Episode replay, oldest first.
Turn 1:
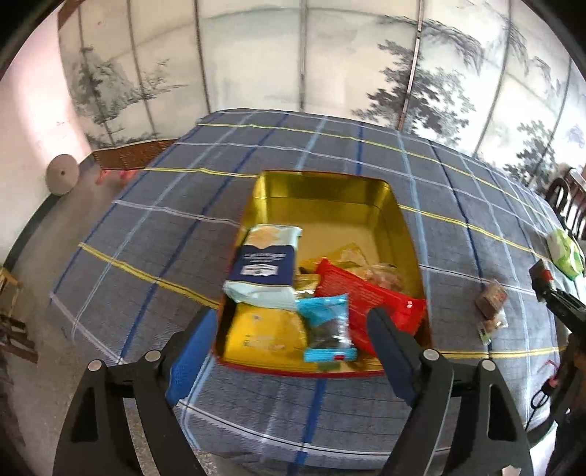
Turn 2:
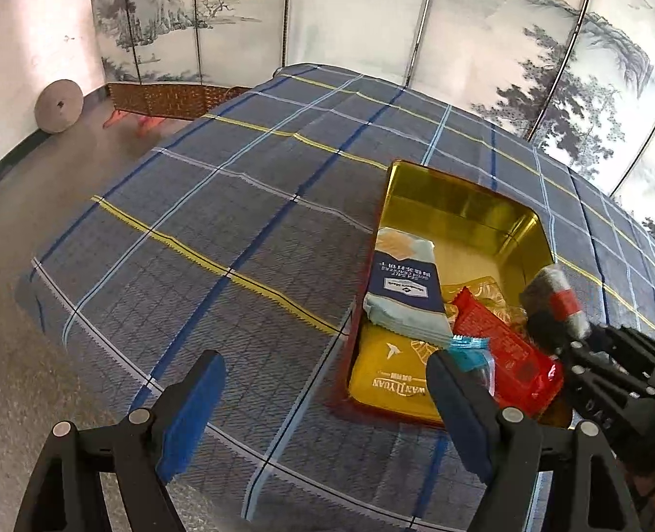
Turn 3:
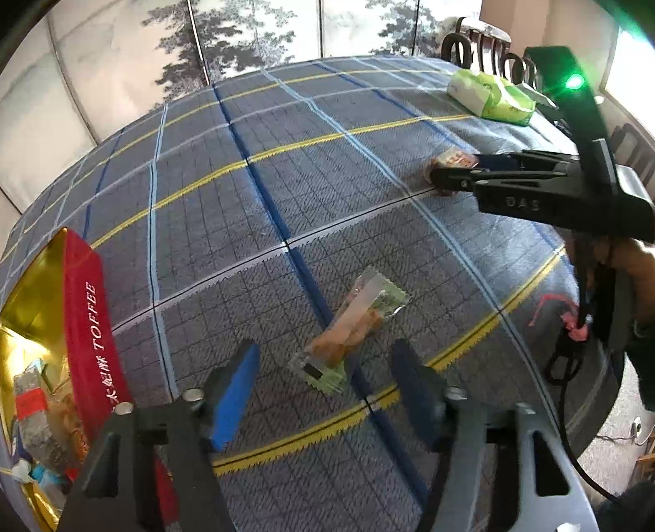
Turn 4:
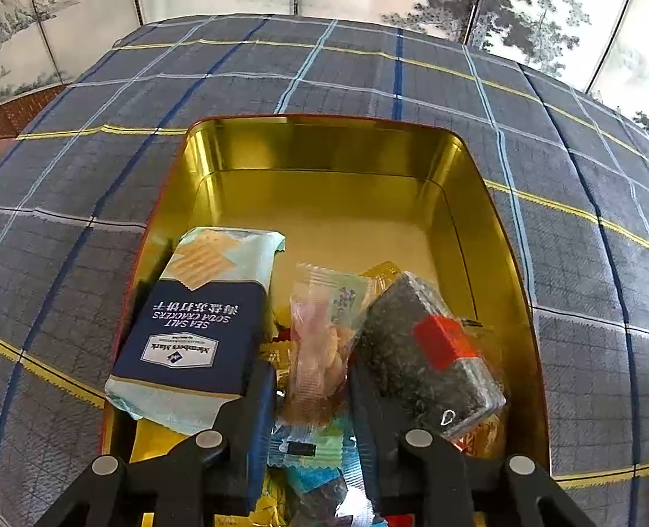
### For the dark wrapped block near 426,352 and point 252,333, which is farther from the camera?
Point 252,333

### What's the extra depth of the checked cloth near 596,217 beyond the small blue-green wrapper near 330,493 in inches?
6.1 in

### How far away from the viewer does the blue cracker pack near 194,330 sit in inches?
5.0 in

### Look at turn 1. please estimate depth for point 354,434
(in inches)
5.5 in

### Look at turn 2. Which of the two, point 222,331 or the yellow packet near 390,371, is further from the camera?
Point 222,331

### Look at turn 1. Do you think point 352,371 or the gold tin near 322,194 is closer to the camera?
Point 352,371

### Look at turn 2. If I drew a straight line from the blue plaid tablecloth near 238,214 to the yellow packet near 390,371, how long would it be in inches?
7.9 in

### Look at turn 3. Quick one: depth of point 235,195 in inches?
7.7 in

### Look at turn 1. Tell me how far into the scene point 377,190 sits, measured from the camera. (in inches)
11.2 in

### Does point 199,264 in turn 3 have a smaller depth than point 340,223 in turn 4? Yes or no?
Yes

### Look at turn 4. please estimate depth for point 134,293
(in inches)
5.3 in

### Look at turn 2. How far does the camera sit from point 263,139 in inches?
14.4 in

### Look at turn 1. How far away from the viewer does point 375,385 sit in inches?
6.7 in

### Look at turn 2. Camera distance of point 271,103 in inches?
17.3 in

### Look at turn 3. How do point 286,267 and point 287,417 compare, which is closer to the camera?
Point 287,417

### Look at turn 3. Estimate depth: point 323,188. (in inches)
7.7 in

